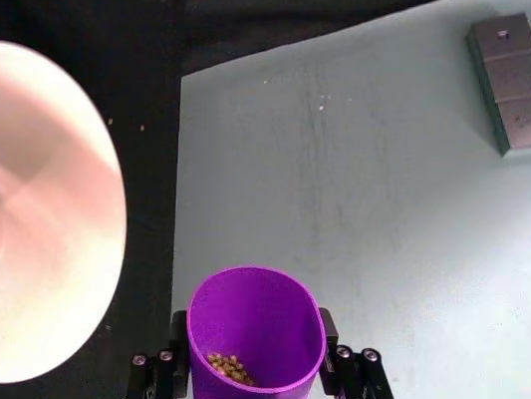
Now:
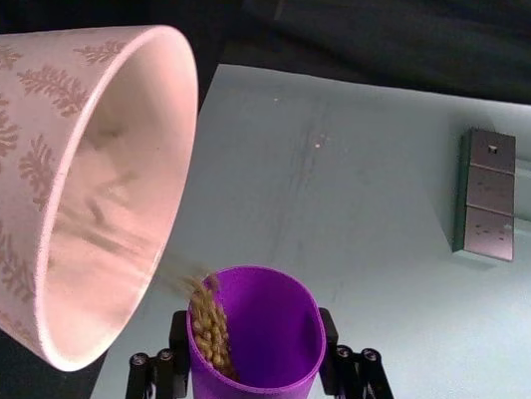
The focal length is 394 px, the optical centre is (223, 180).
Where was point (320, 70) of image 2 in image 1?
[293, 35]
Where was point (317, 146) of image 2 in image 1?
[321, 108]
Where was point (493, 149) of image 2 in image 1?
[504, 35]
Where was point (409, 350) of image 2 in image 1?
[494, 273]
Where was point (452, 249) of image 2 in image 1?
[501, 154]
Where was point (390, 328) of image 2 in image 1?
[463, 258]
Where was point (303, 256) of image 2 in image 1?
[347, 219]
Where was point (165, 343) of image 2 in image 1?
hidden
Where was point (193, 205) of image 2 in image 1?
[224, 211]
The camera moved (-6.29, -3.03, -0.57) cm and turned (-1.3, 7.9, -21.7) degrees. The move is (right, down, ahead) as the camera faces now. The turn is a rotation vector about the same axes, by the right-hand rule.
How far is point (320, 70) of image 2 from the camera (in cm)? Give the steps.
In image 1: (293, 35)
Lens distortion: small
With the camera's turn undone = (293, 35) rotated by (1.3, -7.9, 21.7) degrees = (289, 54)
Shift in x = 289 - 320 = -31 px
Pixels from centre = 289 - 223 = 66 px
Depth = (focal length * move right - pixels from centre * move ahead) / shift = (394 * (-6.29) - 66 * (-0.57)) / (-31) = (-2478.26 - (-37.62)) / (-31) = -2440.64 / (-31) = 78.7 cm
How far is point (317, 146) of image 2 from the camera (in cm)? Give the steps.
In image 1: (321, 108)
Lens distortion: small
With the camera's turn undone = (321, 108) rotated by (1.3, -7.9, 21.7) degrees = (287, 131)
Shift in x = 287 - 317 = -30 px
Pixels from centre = 287 - 223 = 64 px
Depth = (focal length * move right - pixels from centre * move ahead) / shift = (394 * (-6.29) - 64 * (-0.57)) / (-30) = (-2478.26 - (-36.48)) / (-30) = -2441.78 / (-30) = 81.4 cm
